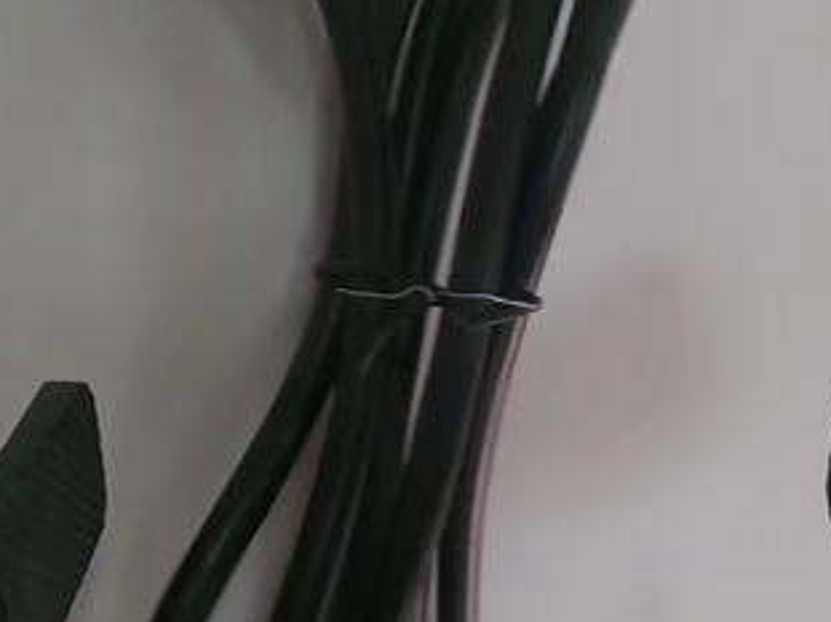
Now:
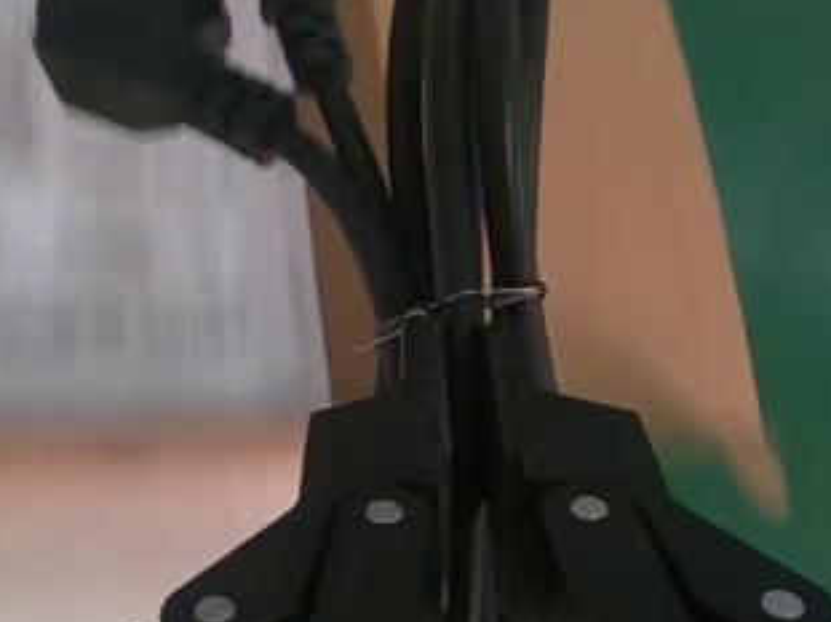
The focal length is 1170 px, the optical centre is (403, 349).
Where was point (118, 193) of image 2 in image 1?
out of view
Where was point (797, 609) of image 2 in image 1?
on the gripper
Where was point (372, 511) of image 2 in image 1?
on the gripper
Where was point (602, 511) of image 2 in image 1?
on the gripper
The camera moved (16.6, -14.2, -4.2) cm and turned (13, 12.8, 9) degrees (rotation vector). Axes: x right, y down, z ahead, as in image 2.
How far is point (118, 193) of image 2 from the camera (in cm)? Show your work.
Match in image 1: out of view, so can't triangulate
Depth by eye ≈ 37.8 cm
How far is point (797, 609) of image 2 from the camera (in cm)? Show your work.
Match in image 1: it moves with the camera, so can't triangulate
Depth by eye ≈ 10.2 cm
